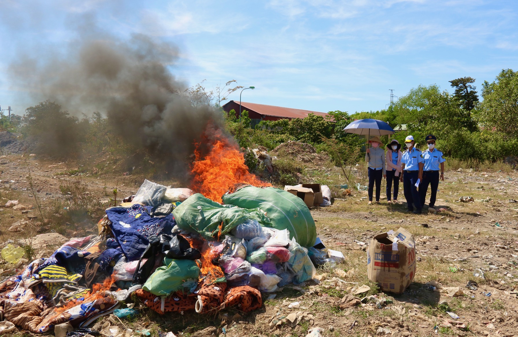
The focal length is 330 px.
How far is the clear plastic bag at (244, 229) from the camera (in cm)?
380.7
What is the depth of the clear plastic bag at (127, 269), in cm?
361.9
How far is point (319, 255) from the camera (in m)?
4.340
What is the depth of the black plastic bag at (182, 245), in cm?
345.7
